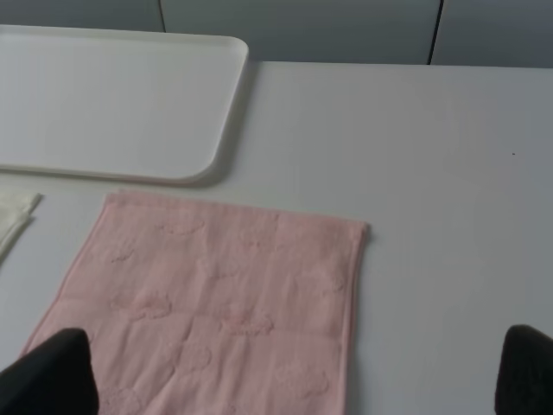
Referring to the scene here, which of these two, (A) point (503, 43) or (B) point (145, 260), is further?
(A) point (503, 43)

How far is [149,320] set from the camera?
1.344 feet

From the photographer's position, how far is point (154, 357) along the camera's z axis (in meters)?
0.39

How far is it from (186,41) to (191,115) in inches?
5.58

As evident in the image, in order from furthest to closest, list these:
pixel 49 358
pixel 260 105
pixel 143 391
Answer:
pixel 260 105 → pixel 143 391 → pixel 49 358

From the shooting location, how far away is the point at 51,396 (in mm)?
90

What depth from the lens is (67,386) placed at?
95 mm

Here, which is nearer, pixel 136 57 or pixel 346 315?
pixel 346 315

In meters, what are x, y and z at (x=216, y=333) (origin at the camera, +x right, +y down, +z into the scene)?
(-0.047, 0.094, 0.401)

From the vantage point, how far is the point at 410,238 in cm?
46.1

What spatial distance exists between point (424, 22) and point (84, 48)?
1.428 ft

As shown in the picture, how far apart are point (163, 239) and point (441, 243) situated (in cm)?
24.1

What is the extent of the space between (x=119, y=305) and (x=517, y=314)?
311mm

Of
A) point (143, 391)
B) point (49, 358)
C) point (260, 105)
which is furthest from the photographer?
point (260, 105)

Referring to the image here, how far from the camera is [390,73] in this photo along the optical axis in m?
0.61

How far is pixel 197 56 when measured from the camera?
650 millimetres

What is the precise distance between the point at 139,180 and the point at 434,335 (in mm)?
300

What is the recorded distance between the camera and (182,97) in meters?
0.60

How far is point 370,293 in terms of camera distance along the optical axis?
0.42 m

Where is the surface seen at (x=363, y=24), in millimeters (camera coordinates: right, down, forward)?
(113, -246, 706)

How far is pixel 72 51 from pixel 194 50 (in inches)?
6.00

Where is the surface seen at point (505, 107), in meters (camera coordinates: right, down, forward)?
(0.244, -0.110, 0.574)
